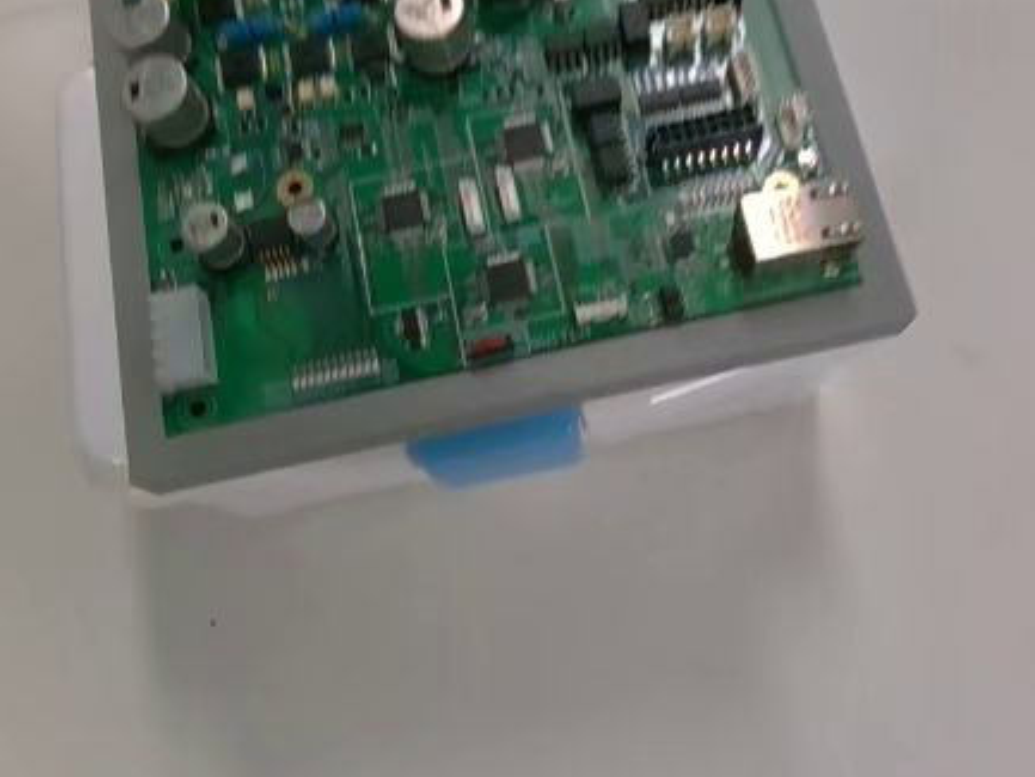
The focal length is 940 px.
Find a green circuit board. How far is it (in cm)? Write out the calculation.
Position in the image: (570, 249)
Endpoints: (143, 193), (790, 57)
Span in the image = √((790 - 143)² + (193 - 57)²) = 661 px
Actual span ≈ 17.0 cm
Depth = focal length · actual span / span in the image = 940 · 17.0 / 661 = 24.2 cm
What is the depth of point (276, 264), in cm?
23.6
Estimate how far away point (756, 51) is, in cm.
23.7
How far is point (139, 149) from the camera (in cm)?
24.8
